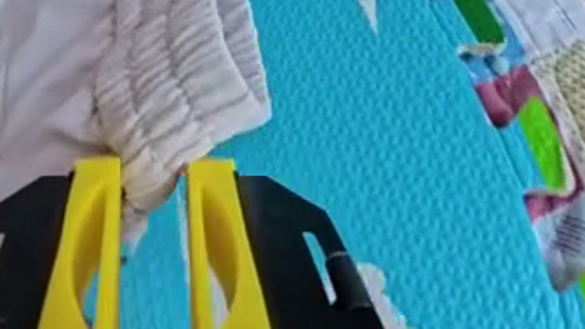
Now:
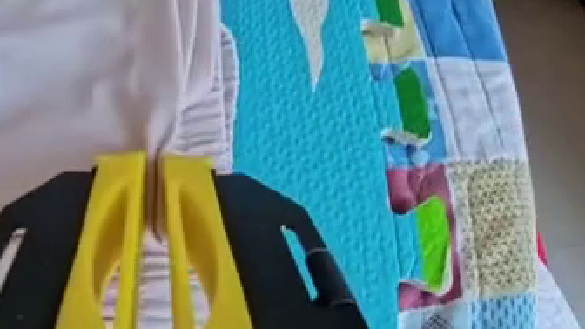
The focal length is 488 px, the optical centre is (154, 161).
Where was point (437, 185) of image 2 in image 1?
[527, 86]
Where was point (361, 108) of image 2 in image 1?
[429, 34]
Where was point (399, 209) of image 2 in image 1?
[501, 123]
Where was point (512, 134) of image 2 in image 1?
[579, 12]
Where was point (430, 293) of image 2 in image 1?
[555, 195]
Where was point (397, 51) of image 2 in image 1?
out of view
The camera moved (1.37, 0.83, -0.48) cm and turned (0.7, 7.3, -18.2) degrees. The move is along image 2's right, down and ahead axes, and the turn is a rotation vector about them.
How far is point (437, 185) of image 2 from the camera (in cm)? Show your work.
In image 1: (527, 86)
Lens distortion: too large to triangulate
Depth by eye ~ 21.7 cm
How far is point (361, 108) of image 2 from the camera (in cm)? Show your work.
In image 1: (429, 34)
Lens distortion: too large to triangulate
Depth by eye ~ 23.8 cm
